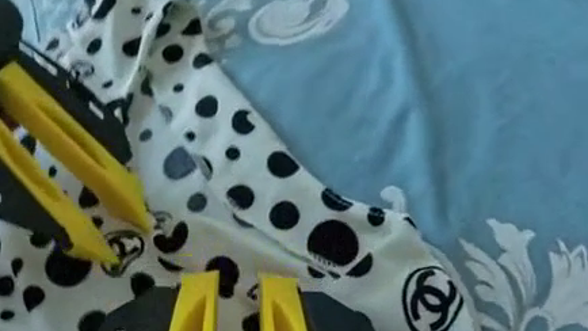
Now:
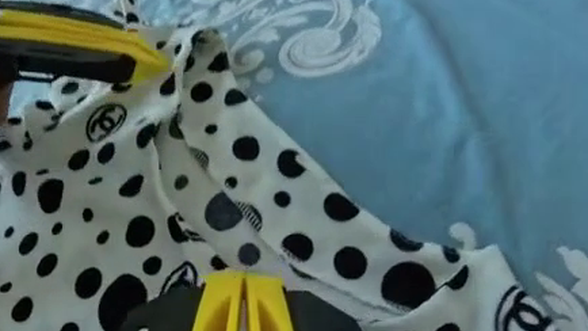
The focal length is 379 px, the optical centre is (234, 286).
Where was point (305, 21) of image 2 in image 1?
out of view
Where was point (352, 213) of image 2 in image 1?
[292, 171]
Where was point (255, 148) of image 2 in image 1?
[214, 107]
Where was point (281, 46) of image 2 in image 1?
[252, 15]
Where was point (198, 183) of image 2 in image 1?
[160, 137]
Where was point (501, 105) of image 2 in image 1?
[454, 82]
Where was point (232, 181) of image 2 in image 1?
[190, 135]
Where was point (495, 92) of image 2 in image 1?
[449, 70]
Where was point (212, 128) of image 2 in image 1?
[178, 87]
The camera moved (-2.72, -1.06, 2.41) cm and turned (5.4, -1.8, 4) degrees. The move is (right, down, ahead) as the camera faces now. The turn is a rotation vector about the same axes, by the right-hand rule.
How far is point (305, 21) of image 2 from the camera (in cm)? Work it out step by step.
Same point in image 1: out of view, so can't triangulate
Depth: about 26.2 cm
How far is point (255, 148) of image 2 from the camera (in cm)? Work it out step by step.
Same point in image 1: (214, 107)
Lens distortion: too large to triangulate
Depth: about 22.4 cm
